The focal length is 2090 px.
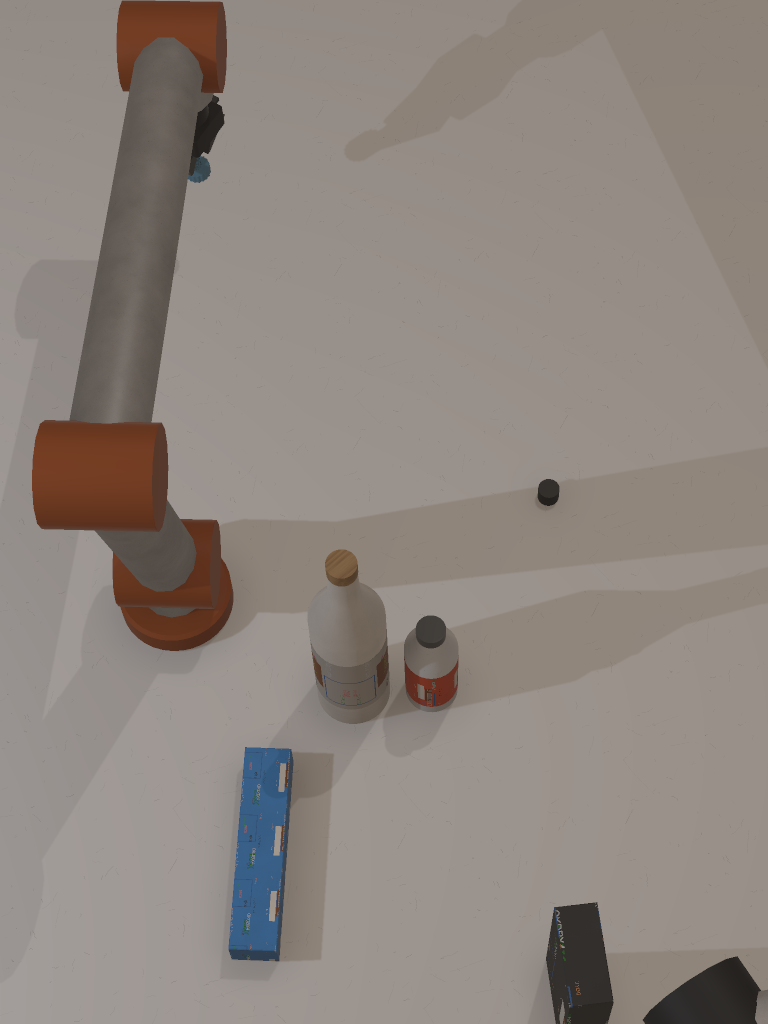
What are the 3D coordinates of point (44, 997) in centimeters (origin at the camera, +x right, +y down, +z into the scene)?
(-33.2, 47.5, 204.5)

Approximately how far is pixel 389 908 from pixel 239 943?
0.512 ft

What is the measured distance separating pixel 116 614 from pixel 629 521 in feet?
1.84

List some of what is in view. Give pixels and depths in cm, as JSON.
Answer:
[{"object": "box", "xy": [261, 855], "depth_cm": 206.6}]

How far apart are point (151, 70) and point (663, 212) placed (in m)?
0.70

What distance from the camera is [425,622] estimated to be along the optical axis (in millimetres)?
2055

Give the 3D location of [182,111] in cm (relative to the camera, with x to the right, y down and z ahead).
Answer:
(-19.4, -38.6, 201.6)

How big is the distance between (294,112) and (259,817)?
35.78 inches

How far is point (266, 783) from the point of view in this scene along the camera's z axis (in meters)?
2.10

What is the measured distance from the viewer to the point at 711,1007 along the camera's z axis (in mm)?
1681

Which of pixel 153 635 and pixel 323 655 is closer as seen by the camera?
pixel 323 655

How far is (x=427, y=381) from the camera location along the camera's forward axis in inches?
92.76

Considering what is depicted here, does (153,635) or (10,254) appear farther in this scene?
(10,254)

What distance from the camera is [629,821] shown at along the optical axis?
6.930ft

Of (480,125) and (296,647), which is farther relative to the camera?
(480,125)

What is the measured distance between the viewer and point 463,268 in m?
2.42

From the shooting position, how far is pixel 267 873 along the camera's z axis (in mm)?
2058

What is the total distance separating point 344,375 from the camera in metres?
2.36
